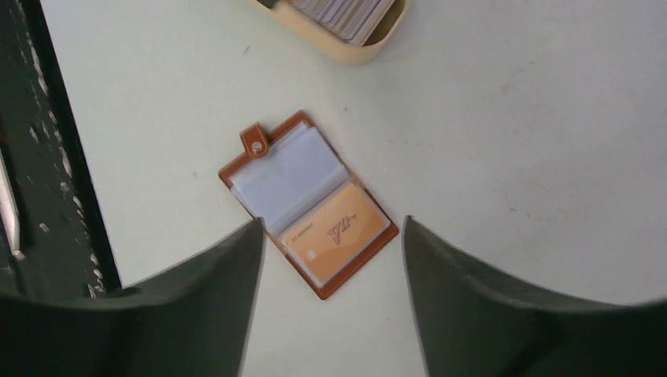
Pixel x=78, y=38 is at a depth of 31.4 cm.
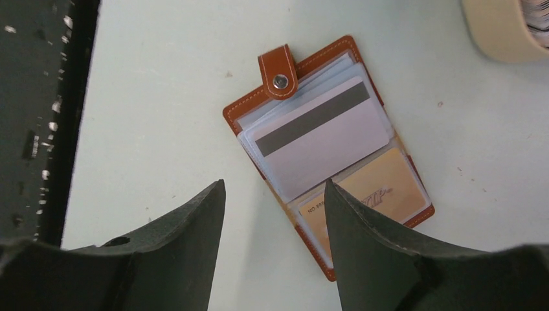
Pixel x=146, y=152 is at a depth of 19.3 cm.
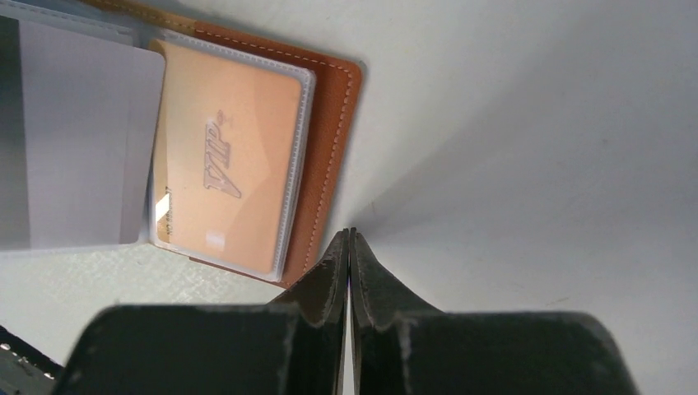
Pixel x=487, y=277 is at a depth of 15.3 cm.
